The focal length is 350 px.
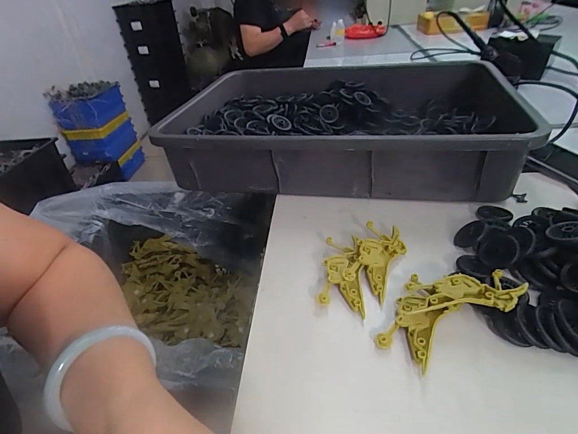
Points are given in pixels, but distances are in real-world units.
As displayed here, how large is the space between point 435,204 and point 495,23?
1176 millimetres

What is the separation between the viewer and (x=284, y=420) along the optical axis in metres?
0.26

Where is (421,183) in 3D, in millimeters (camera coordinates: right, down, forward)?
(167, -42, 436)

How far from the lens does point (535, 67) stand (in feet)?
2.49

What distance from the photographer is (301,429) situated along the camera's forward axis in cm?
25.1

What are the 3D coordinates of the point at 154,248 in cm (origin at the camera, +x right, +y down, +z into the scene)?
(-31.9, 7.4, 82.0)

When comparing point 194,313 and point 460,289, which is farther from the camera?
point 194,313

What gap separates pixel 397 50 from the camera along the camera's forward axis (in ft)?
3.94

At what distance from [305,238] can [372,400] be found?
8.03 inches

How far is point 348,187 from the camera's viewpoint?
1.542 feet

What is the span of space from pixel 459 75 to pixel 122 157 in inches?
82.58

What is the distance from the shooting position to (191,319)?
2.231 feet

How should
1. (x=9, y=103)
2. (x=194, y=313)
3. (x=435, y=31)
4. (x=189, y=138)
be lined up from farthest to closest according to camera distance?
(x=9, y=103) → (x=435, y=31) → (x=194, y=313) → (x=189, y=138)

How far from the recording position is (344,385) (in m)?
0.28

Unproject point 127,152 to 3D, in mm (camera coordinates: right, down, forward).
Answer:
(-1060, -424, 2266)

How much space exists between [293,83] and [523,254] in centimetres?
53.8

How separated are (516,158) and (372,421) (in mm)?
322

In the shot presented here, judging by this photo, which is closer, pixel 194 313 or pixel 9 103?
pixel 194 313

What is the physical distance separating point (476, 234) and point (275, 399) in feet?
0.87

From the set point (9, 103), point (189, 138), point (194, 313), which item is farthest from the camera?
point (9, 103)

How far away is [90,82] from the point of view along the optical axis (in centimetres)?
207.9

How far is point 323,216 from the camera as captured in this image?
0.46 meters

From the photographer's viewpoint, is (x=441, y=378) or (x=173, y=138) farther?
(x=173, y=138)
